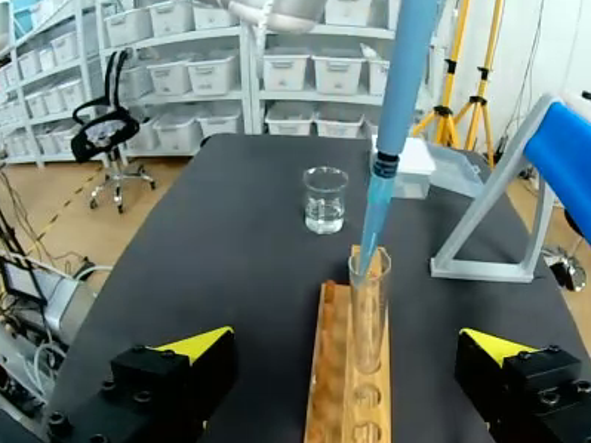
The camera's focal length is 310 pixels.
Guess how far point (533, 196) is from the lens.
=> 1.84 meters
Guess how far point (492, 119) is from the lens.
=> 2.06 meters
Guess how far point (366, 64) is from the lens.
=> 1.64 meters
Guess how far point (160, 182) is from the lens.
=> 2.06 meters
